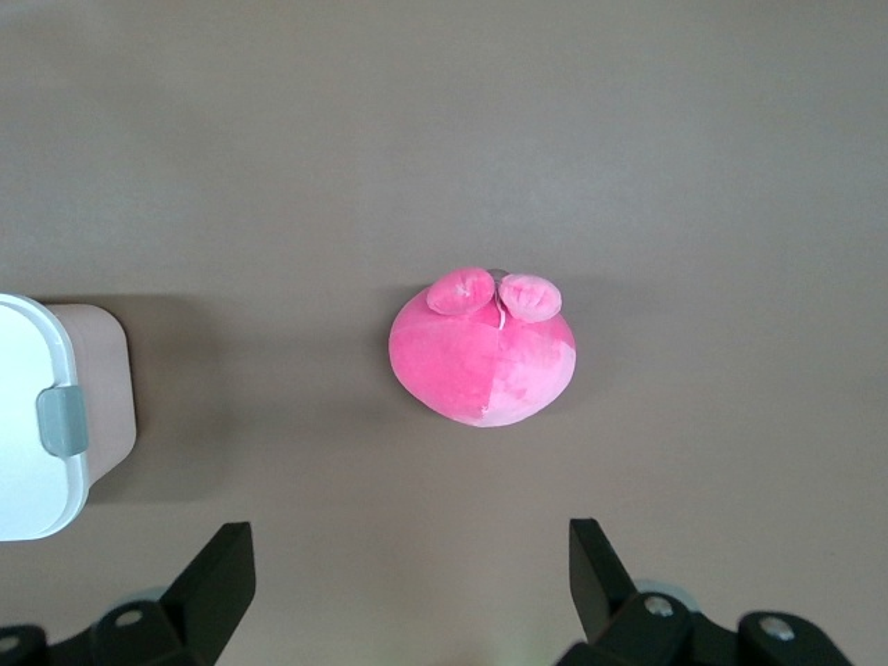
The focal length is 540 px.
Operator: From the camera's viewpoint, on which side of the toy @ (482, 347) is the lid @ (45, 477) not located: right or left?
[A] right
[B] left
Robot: A
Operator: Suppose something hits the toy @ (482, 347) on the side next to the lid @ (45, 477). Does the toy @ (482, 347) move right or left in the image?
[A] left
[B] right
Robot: B
